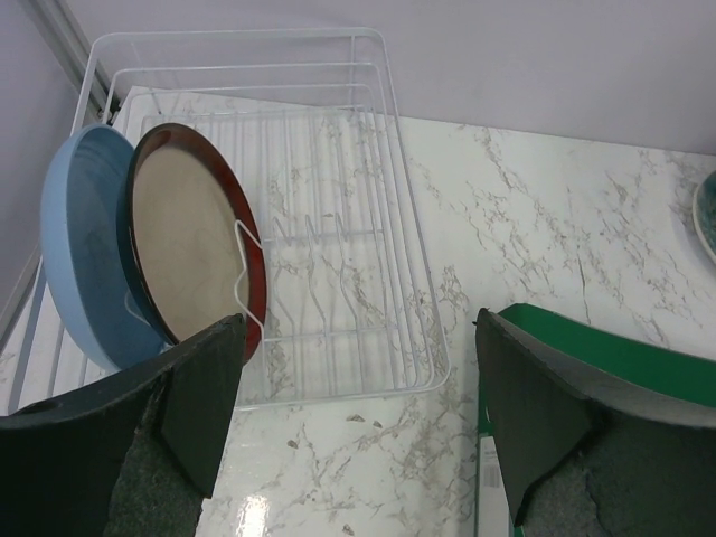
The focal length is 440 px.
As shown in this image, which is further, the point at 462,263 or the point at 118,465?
the point at 462,263

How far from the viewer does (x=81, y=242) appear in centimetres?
33.4

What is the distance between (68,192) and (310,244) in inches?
10.07

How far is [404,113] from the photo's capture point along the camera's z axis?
585 mm

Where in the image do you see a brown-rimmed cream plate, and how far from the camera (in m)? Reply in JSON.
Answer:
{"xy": [185, 242], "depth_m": 0.343}

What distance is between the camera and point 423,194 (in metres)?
0.533

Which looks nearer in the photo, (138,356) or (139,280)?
(139,280)

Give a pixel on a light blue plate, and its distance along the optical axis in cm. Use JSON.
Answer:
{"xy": [72, 247], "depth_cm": 26.5}

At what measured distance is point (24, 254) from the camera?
49.7 centimetres

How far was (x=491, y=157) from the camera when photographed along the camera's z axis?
567mm

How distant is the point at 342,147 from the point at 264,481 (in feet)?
1.279

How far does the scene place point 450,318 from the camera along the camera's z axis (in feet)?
1.515

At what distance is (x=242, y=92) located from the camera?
0.574 meters

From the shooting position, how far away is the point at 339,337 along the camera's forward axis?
446mm

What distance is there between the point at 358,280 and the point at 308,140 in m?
0.207

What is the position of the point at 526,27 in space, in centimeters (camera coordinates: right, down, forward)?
(17.2, -25.7, 46.1)

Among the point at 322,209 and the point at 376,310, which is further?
the point at 322,209

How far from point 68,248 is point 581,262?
49.2 centimetres

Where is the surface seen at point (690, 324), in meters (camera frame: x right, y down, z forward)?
(0.358, 0.061, 0.476)
